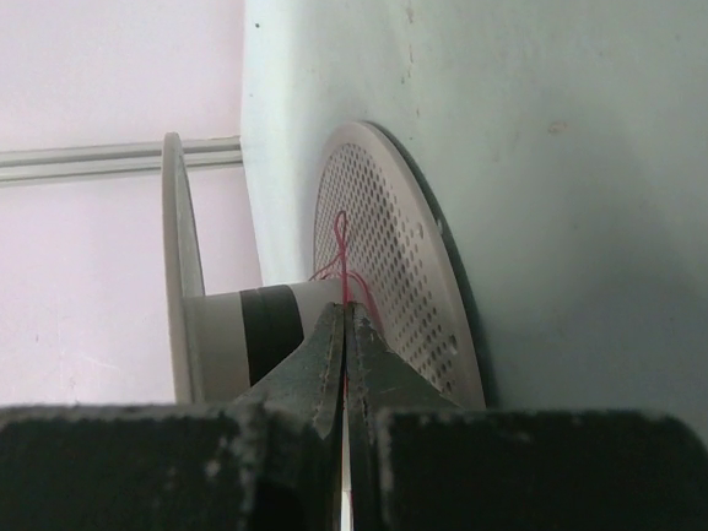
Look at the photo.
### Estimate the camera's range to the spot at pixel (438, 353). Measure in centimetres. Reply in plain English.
Close to 13 centimeters.

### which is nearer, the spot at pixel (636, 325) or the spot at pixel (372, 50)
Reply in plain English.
Going with the spot at pixel (636, 325).

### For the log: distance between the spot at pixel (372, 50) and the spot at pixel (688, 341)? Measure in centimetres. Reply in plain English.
Around 13 centimeters.

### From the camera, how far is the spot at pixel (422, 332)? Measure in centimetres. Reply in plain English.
Roughly 14 centimeters from the viewpoint.

